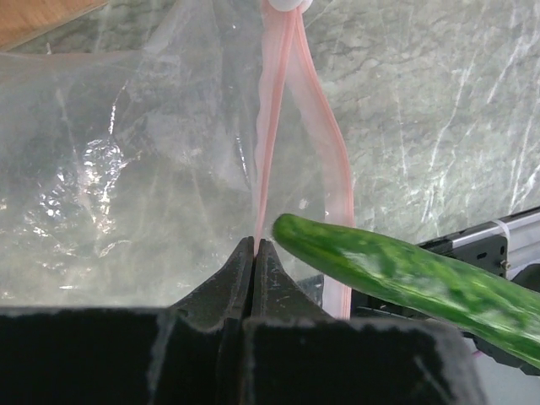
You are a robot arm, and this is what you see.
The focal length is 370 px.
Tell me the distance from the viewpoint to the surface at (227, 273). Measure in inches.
4.1 inches
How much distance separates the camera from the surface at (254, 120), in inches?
11.8 inches
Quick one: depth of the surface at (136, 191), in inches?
10.9 inches
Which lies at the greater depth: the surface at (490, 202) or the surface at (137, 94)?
the surface at (490, 202)
